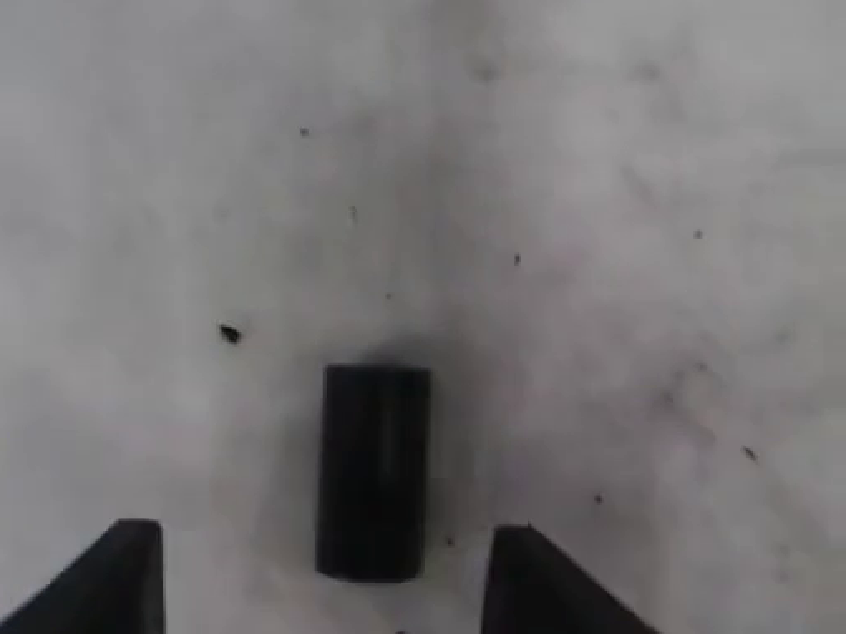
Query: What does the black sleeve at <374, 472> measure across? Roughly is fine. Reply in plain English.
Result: The black sleeve at <374, 472> measures 2 centimeters across.
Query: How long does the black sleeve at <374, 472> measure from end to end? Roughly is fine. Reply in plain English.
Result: From one end to the other, the black sleeve at <374, 472> is roughly 4 centimeters.
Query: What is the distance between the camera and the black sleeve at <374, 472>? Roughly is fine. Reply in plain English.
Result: The distance between the camera and the black sleeve at <374, 472> comes out to 13 centimeters.
